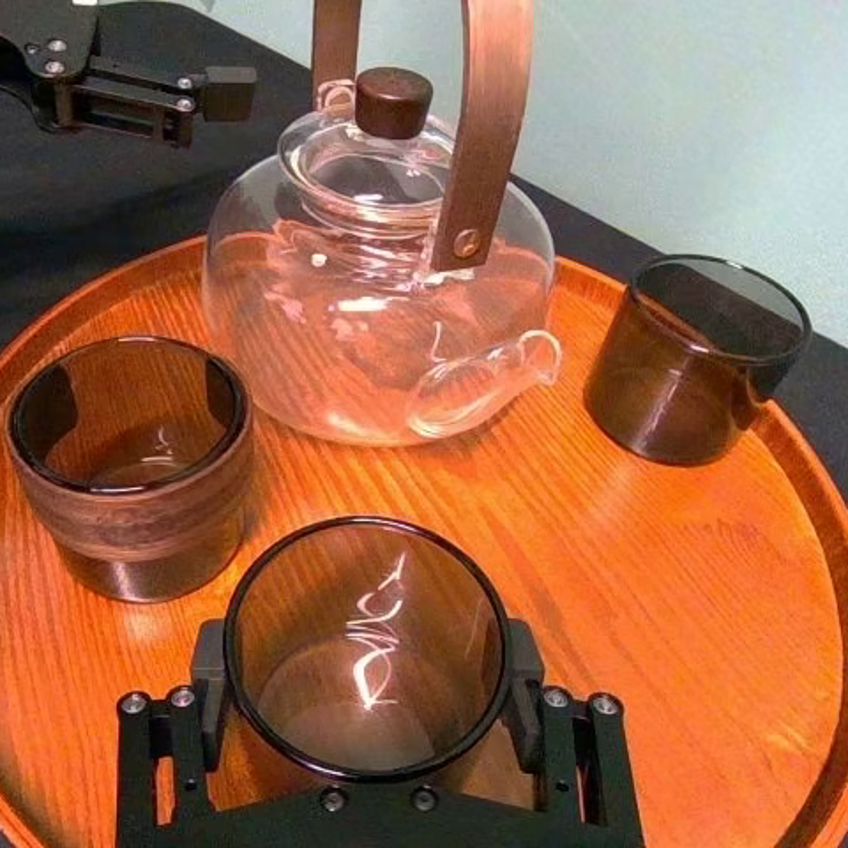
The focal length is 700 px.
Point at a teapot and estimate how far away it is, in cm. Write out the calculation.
Pixel: (380, 265)
Opposite edges: (380, 68), (380, 444)
Apparent size = 444 − 68 = 376 px
True size ≈ 13.3 cm
Depth = focal length × true size / apparent size = 700 × 13.3 / 376 = 24.8 cm
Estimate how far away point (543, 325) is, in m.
0.27
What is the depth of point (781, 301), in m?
0.27
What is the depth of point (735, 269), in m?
0.28
